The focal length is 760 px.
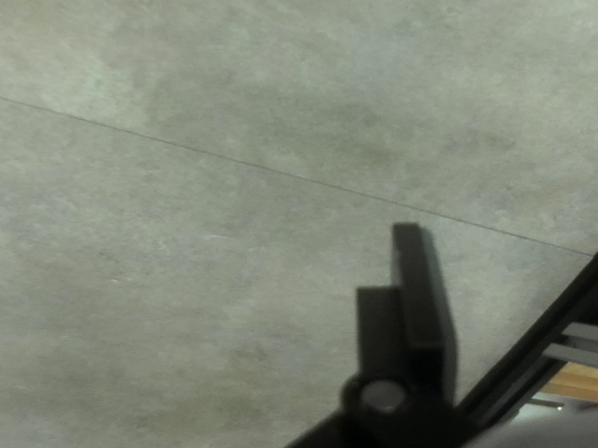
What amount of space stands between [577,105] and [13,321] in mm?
276

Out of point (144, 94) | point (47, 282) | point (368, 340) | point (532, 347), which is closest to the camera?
point (368, 340)

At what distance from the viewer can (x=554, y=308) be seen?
0.391m

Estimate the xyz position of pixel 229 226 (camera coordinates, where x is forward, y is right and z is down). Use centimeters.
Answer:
(34.1, -3.0, 0.1)

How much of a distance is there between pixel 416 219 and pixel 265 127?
8.5 cm

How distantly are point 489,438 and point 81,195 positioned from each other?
0.886ft

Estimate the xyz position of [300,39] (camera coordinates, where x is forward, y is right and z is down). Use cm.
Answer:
(27.9, 0.1, -6.7)

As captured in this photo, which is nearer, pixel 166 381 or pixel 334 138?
pixel 334 138

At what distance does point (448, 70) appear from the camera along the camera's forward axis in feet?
0.955

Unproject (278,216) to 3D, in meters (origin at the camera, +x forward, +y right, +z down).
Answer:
(0.339, -0.009, -0.003)

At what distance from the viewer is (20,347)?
391mm

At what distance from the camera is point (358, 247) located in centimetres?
35.5

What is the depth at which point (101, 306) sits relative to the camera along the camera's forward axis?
37.3 centimetres

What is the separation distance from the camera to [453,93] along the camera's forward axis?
0.298m

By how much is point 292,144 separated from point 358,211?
0.048m

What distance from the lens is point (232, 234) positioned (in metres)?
0.344

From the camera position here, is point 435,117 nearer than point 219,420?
Yes

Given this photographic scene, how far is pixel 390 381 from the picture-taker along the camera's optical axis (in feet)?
0.361

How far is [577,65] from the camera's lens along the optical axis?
29.2 centimetres

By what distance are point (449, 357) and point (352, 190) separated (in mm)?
220

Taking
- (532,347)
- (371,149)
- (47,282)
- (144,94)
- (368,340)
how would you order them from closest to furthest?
(368,340) < (144,94) < (371,149) < (47,282) < (532,347)

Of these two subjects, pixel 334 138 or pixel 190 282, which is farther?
pixel 190 282

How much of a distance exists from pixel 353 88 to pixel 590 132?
105 mm
